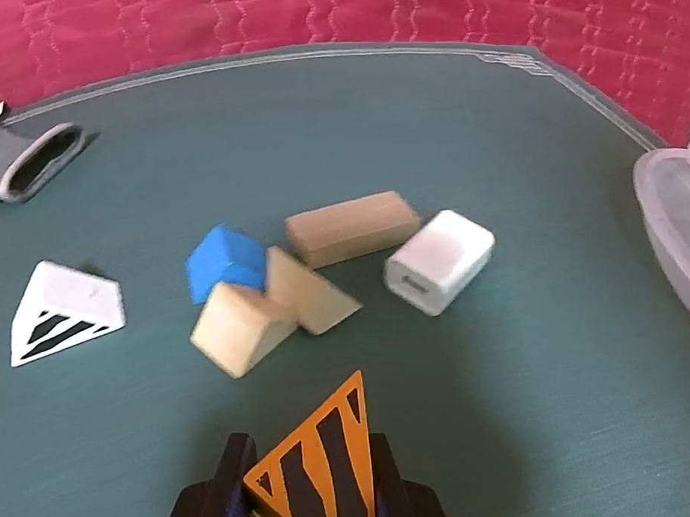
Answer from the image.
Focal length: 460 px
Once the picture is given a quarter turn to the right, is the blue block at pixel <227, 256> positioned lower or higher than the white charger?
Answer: higher
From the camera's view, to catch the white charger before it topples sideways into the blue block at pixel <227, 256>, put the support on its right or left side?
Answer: left
